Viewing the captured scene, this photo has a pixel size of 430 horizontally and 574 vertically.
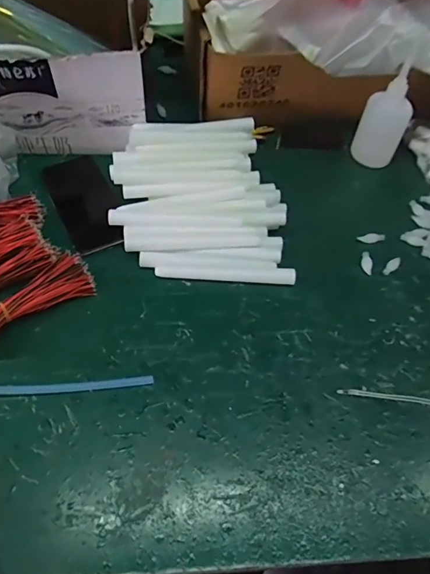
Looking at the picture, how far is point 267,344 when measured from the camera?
0.45 metres

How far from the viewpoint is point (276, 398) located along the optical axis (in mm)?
415

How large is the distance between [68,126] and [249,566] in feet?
1.72

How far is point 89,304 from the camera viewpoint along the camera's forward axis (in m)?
0.46

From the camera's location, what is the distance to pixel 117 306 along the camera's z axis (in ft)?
1.52

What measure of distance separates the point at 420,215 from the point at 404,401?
26.0 centimetres

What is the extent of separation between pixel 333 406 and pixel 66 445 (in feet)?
0.80

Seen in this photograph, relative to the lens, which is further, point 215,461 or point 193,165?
point 193,165

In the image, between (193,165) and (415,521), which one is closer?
(415,521)

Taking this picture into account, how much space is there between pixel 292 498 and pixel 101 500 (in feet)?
0.52

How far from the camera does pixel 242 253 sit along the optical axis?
50.9cm

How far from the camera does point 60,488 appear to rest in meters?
0.36

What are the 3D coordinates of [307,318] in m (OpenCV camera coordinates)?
(0.096, 0.034, 0.468)

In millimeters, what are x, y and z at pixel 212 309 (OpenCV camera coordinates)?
(-3, 24, 469)

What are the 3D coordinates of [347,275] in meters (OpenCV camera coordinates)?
(0.148, -0.012, 0.507)

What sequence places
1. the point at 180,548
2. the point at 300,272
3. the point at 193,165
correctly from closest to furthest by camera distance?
1. the point at 180,548
2. the point at 300,272
3. the point at 193,165

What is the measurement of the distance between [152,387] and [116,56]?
14.23 inches

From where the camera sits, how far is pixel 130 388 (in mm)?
408

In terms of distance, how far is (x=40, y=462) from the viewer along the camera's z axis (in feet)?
1.20

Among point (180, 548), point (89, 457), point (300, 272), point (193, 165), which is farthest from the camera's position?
point (193, 165)

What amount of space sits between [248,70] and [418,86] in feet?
0.69

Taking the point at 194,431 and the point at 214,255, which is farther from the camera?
the point at 214,255

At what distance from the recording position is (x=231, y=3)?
26.36 inches
